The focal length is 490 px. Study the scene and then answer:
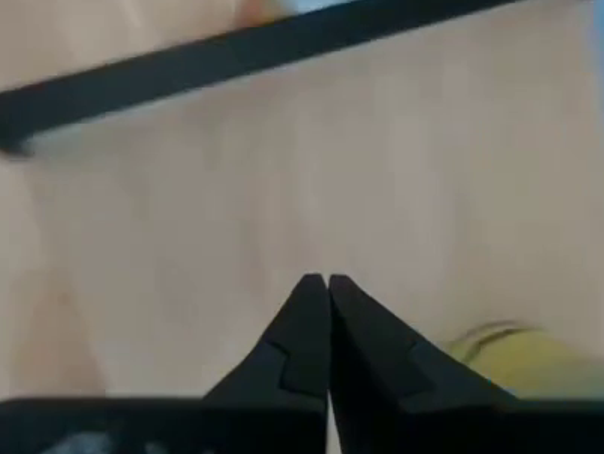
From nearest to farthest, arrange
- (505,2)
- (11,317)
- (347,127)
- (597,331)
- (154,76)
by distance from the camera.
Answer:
(154,76) < (505,2) < (347,127) < (597,331) < (11,317)

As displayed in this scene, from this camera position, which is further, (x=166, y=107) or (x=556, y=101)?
(x=556, y=101)

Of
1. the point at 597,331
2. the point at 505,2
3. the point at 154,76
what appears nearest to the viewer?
the point at 154,76

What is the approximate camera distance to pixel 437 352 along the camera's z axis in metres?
0.07

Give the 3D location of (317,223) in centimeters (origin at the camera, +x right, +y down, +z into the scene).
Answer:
(0.5, -0.1, 15.8)

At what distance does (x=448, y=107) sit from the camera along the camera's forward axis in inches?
6.58

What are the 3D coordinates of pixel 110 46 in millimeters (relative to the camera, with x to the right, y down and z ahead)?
(-110, -104, 273)

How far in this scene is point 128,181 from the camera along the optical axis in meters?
0.14

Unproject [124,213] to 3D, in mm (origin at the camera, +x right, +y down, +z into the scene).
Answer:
(-53, -4, 143)

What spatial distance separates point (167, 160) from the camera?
0.476 ft

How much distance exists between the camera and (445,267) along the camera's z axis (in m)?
0.17

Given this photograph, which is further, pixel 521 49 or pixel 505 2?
pixel 521 49

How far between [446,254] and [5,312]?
0.792 ft

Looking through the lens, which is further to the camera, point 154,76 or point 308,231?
point 308,231

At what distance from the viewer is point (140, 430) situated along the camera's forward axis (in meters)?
0.03

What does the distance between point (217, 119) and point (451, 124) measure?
78 millimetres

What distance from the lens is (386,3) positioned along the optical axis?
12.6 cm

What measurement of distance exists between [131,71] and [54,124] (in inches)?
0.84

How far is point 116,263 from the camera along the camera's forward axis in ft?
0.47

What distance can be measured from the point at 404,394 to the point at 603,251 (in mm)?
160

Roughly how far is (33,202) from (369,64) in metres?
0.21

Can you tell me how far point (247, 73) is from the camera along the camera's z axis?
119 millimetres

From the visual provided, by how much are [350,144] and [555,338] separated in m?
0.10
